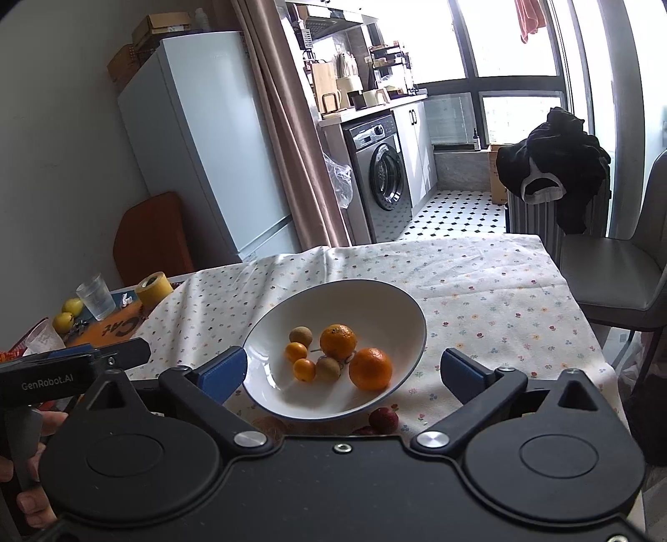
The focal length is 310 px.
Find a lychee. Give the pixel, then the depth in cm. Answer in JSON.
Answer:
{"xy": [382, 419], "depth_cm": 24.2}

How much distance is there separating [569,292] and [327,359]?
313 millimetres

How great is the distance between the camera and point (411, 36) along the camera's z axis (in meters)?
2.12

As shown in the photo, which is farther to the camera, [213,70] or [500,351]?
[213,70]

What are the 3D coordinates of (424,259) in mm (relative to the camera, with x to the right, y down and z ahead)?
(129, -23, 475)

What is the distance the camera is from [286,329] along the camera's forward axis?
38.3cm

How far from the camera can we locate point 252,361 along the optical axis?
0.33 m

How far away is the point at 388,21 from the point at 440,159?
1.43 metres

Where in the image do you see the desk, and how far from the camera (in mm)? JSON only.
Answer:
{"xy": [500, 292], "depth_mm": 360}

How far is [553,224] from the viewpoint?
0.99 meters

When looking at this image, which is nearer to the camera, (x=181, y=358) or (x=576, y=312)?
(x=576, y=312)

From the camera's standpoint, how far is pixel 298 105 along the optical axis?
46.18 inches

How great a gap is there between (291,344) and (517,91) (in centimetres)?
268.4

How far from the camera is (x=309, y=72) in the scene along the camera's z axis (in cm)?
141.3

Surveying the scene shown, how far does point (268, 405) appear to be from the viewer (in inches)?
10.67

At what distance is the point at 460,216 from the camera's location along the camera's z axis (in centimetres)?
219.2

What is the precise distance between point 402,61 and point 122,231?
2.46m

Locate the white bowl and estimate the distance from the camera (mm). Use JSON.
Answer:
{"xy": [375, 292], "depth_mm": 381}

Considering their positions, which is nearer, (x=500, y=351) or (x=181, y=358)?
(x=500, y=351)

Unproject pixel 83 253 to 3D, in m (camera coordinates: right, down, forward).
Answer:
(-1.130, -0.094, 1.008)
